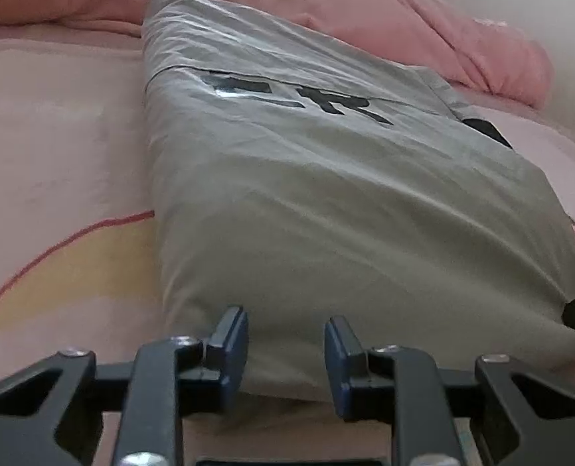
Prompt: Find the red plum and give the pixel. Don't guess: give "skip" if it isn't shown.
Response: skip

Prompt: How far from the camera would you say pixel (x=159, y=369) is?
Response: About 9.0 centimeters

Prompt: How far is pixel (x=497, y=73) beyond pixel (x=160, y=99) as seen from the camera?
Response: About 61.8 centimeters

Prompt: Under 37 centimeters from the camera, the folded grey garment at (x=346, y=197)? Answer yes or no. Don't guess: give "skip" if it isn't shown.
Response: Yes

